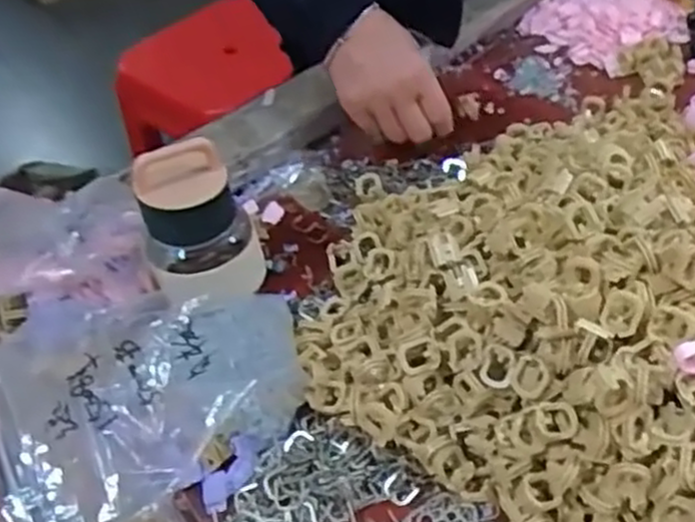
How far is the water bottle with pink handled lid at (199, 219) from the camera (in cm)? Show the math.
Edges: (172, 143), (220, 294)
Actual span ≈ 10.8 cm
Span in the image = √((220 - 172)² + (294 - 143)²) = 158 px
Focal length ≈ 770 px
Depth = focal length × actual span / span in the image = 770 × 10.8 / 158 = 52.6 cm
